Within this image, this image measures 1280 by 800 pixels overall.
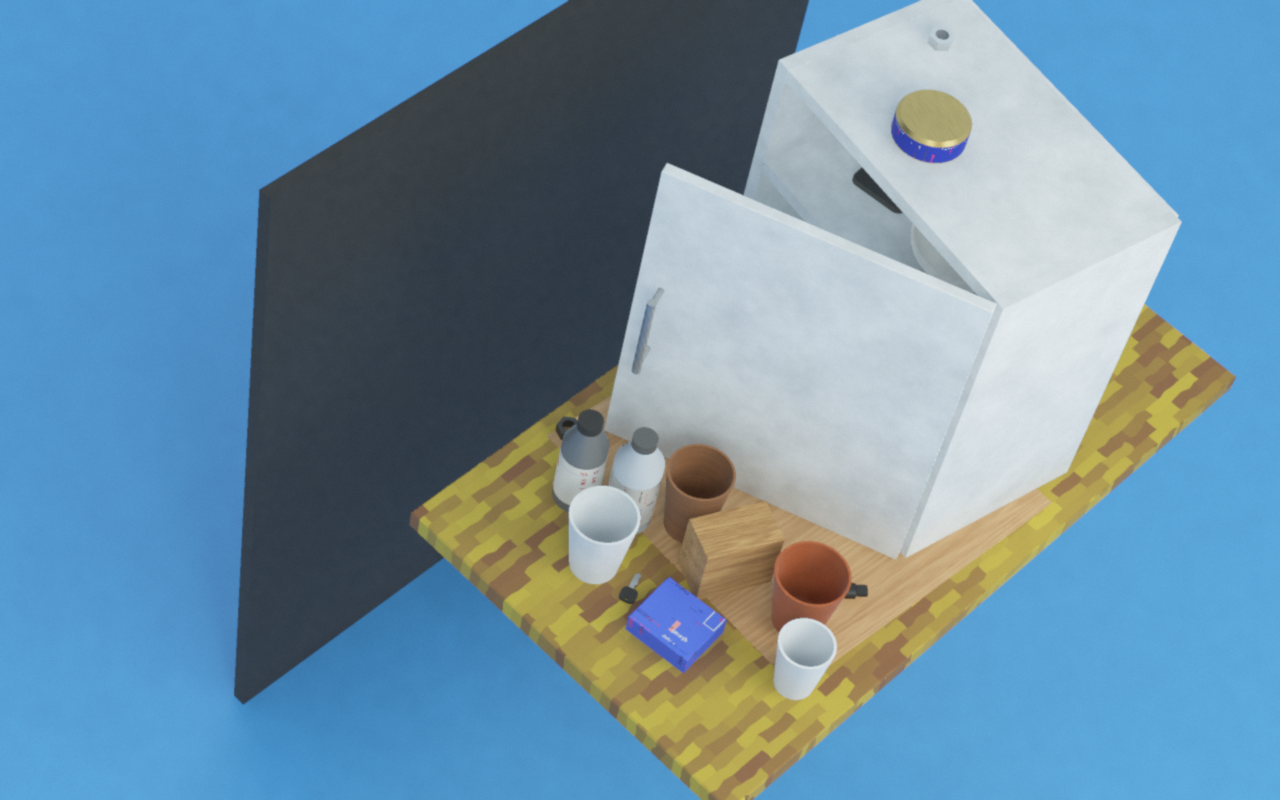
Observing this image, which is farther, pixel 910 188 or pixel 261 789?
pixel 261 789

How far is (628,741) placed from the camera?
3945 mm

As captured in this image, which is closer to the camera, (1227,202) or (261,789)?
(261,789)

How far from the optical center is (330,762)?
385.6cm

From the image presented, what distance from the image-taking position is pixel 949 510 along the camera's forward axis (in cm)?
324.0

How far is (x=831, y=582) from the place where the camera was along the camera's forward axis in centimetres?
316.8

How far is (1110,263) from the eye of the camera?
2977 millimetres

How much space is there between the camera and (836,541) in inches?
128.74

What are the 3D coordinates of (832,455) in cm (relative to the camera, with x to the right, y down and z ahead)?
(22.1, 6.4, 317.2)

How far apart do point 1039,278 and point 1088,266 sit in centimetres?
6.0

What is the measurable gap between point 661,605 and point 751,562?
115 mm

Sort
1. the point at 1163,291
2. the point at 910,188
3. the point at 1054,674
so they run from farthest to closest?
the point at 1163,291
the point at 1054,674
the point at 910,188

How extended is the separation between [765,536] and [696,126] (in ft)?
2.620

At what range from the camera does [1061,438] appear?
10.776ft

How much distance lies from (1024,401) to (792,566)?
0.325m

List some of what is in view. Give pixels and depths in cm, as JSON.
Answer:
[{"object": "cup", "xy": [802, 657], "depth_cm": 314.1}, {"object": "bottle", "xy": [639, 472], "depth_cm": 314.3}]

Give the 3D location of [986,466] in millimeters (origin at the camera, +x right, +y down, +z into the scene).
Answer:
(403, 77, 3206)

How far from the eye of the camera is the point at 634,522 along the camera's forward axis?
3.140m
